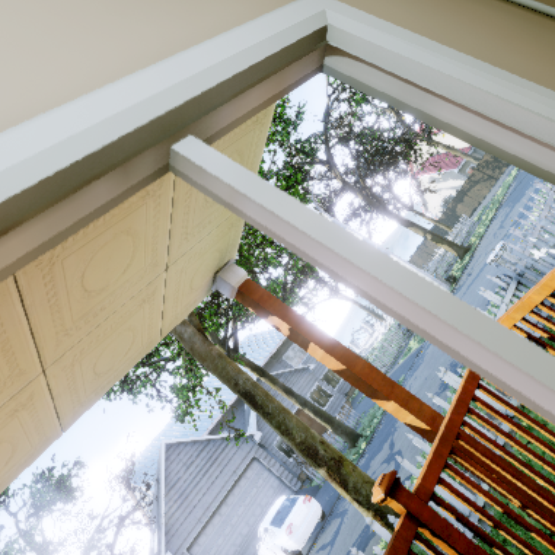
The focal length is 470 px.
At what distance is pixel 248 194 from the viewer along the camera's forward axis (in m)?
0.69

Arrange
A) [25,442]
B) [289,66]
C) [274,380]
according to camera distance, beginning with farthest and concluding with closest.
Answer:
[274,380] > [25,442] > [289,66]

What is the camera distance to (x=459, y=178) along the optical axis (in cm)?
5027

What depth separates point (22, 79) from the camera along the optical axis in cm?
67

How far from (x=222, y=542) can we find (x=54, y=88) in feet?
76.7

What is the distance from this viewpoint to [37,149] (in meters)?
0.57

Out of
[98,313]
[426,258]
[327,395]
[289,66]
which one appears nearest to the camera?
[289,66]

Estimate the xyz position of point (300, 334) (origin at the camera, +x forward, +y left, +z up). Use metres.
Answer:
(3.93, -0.16, -0.45)

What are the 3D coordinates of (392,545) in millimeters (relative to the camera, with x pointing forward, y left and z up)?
(2334, -497, -1205)

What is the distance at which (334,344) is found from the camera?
3.95m

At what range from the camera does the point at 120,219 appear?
7.34ft

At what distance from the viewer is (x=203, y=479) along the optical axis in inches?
866

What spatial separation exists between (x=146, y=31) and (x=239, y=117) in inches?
9.9

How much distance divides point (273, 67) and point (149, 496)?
113 ft

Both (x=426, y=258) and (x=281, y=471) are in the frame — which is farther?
(x=426, y=258)

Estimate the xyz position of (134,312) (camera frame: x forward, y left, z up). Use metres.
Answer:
(3.06, 0.97, -0.23)

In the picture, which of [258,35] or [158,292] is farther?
[158,292]

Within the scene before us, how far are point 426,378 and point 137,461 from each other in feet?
80.3

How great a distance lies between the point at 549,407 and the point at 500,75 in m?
0.69

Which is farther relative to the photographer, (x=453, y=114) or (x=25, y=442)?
(x=25, y=442)

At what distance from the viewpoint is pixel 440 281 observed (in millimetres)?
25113

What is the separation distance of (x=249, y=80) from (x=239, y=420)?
33.1 meters

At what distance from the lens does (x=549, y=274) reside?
279 cm
